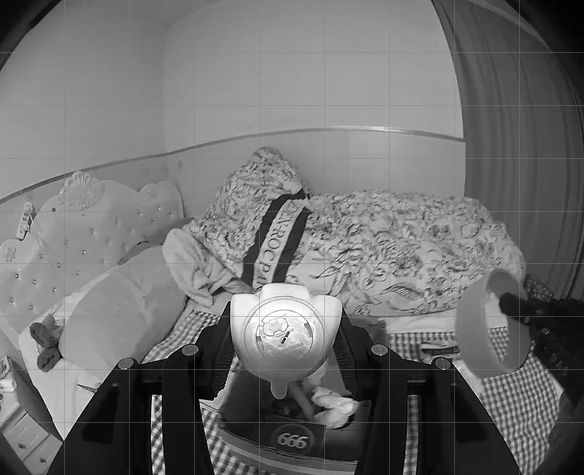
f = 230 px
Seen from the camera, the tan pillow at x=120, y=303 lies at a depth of 51.8 cm.
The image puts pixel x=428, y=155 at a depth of 98.1 cm.
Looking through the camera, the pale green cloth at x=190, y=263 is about 71.2 cm away.
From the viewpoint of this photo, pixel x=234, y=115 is 124.9 cm away.
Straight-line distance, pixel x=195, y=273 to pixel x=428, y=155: 128.3 cm.
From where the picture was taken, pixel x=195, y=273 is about 70.2 cm away.
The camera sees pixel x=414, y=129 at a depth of 95.5 cm.
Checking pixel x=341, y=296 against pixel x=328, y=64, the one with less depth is pixel x=341, y=296.
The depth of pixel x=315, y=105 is 108.5 cm.
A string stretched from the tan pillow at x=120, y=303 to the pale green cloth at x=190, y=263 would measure 27.5 cm.
